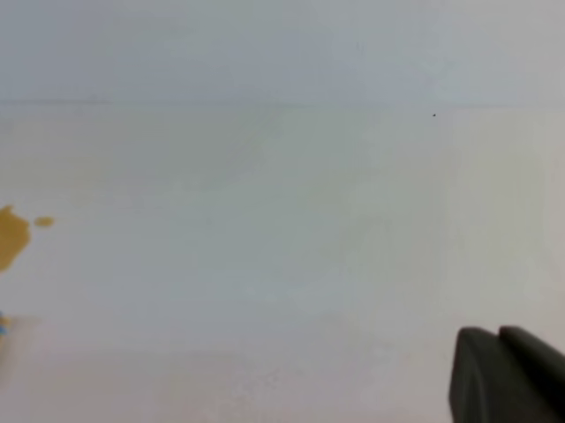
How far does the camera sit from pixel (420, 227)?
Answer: ~15.1 in
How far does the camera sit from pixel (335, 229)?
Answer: ~14.8 in
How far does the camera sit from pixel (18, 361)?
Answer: ~10.1 in
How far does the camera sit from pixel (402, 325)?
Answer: ~12.1 in
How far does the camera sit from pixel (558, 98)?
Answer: ~21.3 in
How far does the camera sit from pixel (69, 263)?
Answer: ~12.8 in
